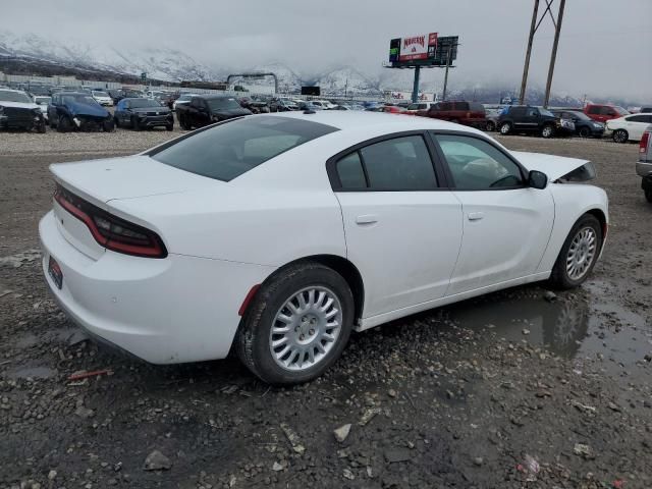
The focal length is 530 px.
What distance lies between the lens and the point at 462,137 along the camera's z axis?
3.78 m

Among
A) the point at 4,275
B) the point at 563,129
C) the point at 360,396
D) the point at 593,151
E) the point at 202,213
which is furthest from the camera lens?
the point at 563,129

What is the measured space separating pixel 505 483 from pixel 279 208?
167cm

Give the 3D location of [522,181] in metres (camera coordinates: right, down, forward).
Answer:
(1.50, -0.48, 4.02)

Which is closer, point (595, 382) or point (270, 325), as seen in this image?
point (270, 325)

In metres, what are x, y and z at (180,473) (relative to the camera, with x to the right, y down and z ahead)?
(-0.64, 1.01, 2.33)

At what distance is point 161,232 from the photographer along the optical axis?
237cm

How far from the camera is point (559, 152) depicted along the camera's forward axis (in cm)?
1778

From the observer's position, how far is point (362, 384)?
3088 millimetres

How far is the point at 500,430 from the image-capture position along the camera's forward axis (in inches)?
107

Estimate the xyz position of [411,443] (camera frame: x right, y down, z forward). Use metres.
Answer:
(0.42, 0.98, 2.59)

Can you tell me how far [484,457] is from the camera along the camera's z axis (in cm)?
252

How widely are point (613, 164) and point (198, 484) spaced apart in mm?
15555

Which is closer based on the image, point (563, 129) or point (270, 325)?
point (270, 325)

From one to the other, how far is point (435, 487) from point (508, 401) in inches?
34.5

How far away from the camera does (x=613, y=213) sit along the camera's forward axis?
8.18 metres

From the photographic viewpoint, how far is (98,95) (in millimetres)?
47031

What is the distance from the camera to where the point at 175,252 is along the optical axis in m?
2.39

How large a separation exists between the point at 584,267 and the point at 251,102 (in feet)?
117

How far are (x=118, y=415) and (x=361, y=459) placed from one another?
1.25 metres

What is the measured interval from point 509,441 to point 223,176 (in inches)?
79.9

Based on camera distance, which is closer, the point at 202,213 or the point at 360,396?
the point at 202,213

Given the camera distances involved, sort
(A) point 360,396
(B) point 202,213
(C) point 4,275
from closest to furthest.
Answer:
(B) point 202,213 < (A) point 360,396 < (C) point 4,275
